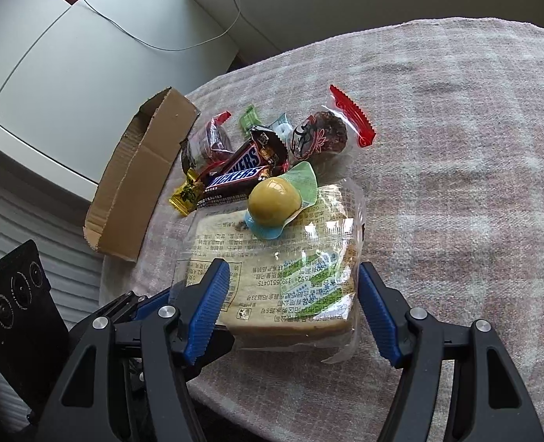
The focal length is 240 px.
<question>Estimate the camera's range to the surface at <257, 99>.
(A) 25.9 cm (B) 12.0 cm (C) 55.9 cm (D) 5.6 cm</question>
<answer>A</answer>
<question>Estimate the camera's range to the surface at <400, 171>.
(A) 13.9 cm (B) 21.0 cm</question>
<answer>A</answer>
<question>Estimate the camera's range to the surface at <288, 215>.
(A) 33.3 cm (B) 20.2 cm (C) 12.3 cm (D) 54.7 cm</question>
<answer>C</answer>
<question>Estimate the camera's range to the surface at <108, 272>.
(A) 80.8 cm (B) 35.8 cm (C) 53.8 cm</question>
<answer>B</answer>
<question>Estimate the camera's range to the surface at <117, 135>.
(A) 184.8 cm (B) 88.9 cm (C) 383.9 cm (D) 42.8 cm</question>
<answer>D</answer>
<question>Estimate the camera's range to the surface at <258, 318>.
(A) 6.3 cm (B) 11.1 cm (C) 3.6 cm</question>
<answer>B</answer>
